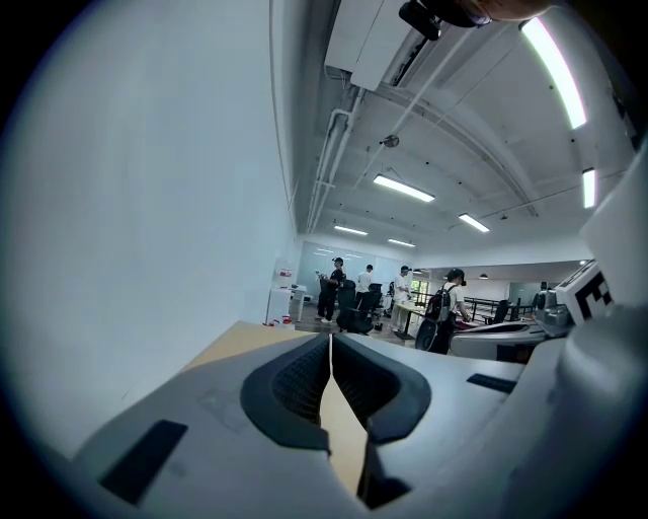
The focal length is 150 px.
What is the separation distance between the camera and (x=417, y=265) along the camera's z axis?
177.63 inches

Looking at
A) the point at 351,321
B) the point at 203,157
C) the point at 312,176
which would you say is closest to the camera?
the point at 203,157

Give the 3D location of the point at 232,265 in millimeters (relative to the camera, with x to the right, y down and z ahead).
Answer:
(-502, 32, 747)

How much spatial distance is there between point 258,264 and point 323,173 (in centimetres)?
167.0

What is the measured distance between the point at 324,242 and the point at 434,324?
345.1cm

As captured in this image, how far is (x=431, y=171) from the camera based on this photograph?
2.438m

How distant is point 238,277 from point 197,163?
26.58 inches

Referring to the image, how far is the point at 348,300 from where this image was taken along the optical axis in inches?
98.94

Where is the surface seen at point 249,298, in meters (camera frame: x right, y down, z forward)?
(-0.616, 0.318, 1.141)

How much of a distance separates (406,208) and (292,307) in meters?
4.261

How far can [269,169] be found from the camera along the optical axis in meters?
0.989

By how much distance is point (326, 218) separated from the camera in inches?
177.59

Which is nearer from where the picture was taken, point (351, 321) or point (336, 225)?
point (351, 321)

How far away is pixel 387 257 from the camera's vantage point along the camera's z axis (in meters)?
4.573

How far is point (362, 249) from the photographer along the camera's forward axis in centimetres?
451.3

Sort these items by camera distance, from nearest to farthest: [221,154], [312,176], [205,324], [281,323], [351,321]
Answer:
[221,154]
[205,324]
[281,323]
[351,321]
[312,176]

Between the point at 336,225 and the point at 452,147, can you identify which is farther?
the point at 336,225

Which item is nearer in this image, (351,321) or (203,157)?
(203,157)

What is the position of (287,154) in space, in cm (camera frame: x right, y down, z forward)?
(-37.8, -102.2, 129.9)

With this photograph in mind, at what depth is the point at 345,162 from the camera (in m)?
2.779

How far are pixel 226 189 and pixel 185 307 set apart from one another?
1.553 feet

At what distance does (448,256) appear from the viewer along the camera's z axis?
4.094 metres

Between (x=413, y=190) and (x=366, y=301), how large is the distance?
80.67 inches
